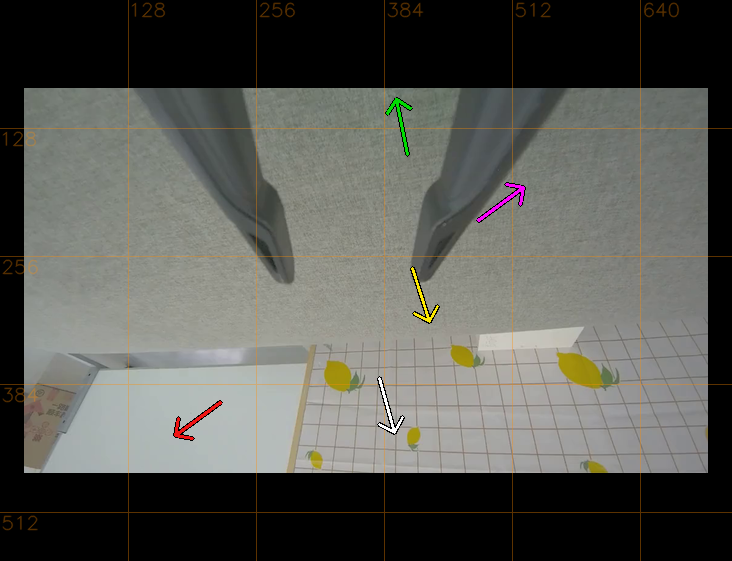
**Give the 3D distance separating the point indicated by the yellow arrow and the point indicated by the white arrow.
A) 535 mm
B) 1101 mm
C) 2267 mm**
A

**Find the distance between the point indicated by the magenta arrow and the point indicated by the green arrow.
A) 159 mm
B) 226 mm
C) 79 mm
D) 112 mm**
C

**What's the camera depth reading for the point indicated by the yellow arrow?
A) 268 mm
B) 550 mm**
A

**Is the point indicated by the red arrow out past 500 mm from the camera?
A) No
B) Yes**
B

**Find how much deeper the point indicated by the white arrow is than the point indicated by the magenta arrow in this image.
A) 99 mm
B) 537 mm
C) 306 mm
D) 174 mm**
B

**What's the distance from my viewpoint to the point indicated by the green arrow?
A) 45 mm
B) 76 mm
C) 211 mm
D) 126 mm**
D

